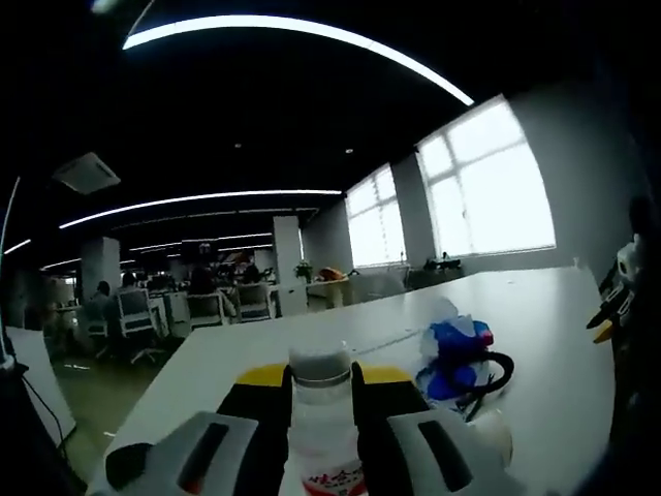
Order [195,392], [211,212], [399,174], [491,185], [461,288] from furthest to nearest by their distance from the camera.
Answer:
[211,212]
[399,174]
[491,185]
[461,288]
[195,392]

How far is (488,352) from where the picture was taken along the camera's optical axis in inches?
12.14

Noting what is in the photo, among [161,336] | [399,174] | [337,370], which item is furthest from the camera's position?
[399,174]

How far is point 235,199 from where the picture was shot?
501.8 cm

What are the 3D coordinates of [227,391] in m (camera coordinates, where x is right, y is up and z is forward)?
(-0.203, -0.259, 0.351)

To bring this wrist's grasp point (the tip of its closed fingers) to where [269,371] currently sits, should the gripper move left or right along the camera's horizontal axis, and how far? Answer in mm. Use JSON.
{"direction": "left", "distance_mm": 26}

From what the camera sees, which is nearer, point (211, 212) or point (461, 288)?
point (461, 288)

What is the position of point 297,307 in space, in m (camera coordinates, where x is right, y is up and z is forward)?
(-0.473, -0.702, 3.319)

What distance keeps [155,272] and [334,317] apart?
11.467ft

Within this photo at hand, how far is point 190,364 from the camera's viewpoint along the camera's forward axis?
47.1 cm

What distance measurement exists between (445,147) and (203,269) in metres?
3.477

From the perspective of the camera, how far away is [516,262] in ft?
5.424

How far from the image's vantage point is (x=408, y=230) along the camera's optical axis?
3397 millimetres

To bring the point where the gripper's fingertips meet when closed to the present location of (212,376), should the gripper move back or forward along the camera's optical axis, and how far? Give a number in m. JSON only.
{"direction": "forward", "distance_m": 0.287}

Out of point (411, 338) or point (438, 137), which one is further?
point (438, 137)

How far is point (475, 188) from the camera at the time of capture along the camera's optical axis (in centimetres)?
211.5

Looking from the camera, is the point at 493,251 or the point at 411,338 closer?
the point at 411,338

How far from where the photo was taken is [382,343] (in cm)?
55.9

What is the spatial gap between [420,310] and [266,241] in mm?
5834

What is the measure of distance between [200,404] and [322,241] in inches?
237.13

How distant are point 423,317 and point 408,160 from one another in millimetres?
3231

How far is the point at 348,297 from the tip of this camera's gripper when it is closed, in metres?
3.455

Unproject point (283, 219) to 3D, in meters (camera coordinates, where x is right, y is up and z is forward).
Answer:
(-1.307, 1.227, 6.185)

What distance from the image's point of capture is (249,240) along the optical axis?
19.379 ft

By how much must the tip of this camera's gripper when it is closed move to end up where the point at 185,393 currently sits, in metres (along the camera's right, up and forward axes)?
(-0.290, -0.218, 0.192)

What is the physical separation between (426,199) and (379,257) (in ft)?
5.409

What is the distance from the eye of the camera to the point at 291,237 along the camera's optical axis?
20.481 ft
